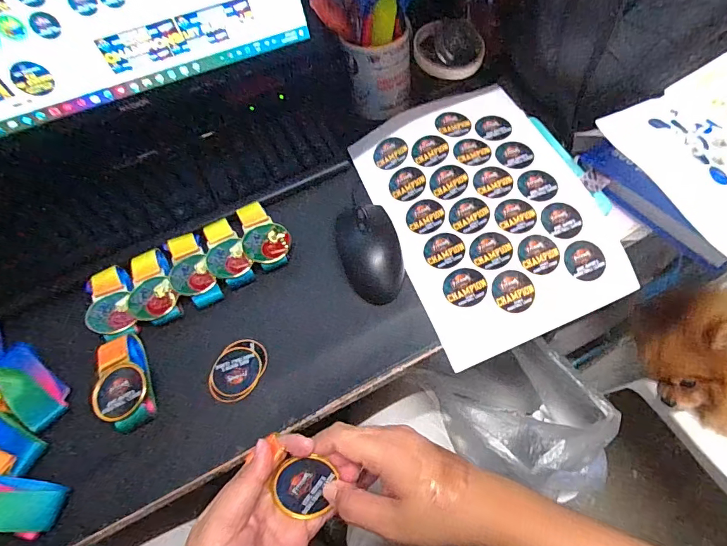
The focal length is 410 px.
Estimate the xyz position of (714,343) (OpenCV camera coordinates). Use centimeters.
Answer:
(44.6, 9.0, 48.8)

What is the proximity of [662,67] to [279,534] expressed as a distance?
1.921ft

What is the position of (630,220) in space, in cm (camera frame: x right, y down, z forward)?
(27.8, -5.4, 40.7)

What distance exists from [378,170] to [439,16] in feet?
0.687

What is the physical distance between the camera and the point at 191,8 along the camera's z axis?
1.416ft

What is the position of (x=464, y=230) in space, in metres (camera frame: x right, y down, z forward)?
(0.107, -0.044, 0.423)

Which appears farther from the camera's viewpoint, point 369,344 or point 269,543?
point 369,344

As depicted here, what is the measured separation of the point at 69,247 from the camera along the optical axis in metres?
0.516

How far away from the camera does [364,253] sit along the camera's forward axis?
0.417 metres

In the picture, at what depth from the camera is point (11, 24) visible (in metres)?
0.393

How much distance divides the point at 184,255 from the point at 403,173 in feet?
0.816

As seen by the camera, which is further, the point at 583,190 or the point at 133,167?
the point at 133,167

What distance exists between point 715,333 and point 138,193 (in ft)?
2.391

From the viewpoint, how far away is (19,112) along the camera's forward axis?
1.464 feet

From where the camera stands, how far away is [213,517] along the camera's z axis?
0.272m

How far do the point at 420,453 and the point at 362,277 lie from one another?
7.32 inches

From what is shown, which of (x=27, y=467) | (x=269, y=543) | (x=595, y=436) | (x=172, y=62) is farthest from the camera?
(x=595, y=436)

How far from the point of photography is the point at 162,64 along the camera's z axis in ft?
1.495

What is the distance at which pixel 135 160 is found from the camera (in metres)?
0.511

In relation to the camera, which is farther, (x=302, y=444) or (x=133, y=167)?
(x=133, y=167)

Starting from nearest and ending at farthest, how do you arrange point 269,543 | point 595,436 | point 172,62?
point 269,543 < point 172,62 < point 595,436

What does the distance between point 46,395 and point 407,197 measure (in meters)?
0.389

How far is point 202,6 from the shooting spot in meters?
0.433
